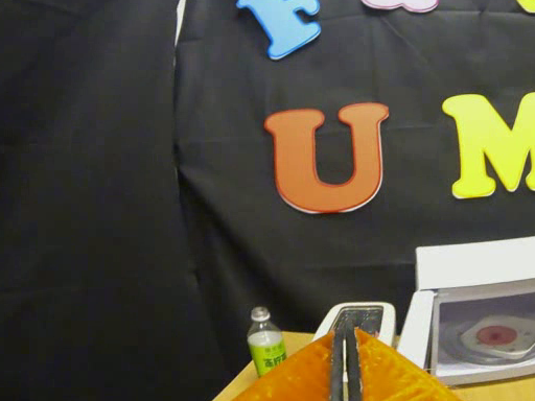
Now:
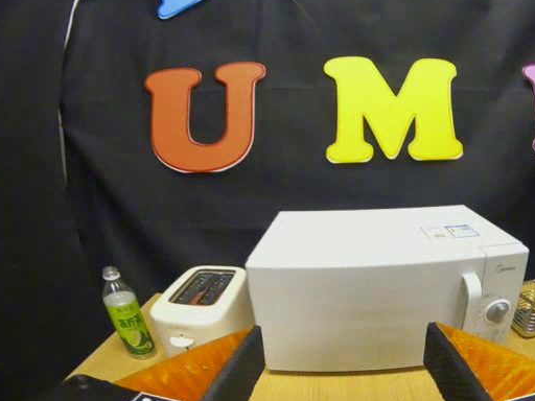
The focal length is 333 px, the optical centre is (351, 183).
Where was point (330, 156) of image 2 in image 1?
[456, 192]
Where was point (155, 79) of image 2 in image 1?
[275, 121]
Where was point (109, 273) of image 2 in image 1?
[258, 313]
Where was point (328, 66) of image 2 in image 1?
[446, 105]
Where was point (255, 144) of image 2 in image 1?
[384, 183]
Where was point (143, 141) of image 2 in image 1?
[267, 182]
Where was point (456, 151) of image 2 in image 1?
out of view
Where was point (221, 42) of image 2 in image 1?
[337, 83]
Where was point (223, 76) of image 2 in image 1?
[346, 118]
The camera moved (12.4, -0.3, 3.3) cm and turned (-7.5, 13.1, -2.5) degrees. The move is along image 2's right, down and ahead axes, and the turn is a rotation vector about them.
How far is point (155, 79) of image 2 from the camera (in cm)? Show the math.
Same point in image 1: (275, 121)
Lens distortion: too large to triangulate
Depth by eye ≈ 66.6 cm
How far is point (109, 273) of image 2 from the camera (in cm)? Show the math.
Same point in image 1: (258, 313)
Lens distortion: too large to triangulate
Depth by eye ≈ 40.5 cm
